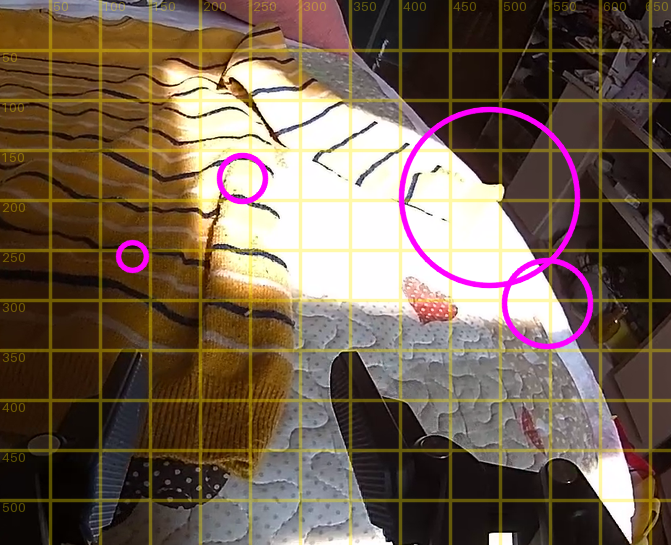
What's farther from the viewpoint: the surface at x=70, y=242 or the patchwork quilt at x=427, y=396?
The patchwork quilt at x=427, y=396.
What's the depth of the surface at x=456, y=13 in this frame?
~253.6 centimetres.
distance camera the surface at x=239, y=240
~23.9 centimetres.
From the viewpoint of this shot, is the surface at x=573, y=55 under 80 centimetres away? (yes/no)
No.
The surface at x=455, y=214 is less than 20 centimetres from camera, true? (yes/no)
No.
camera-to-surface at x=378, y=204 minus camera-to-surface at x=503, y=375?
~8.5 centimetres.
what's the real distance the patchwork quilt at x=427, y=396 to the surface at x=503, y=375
~7.3 centimetres.
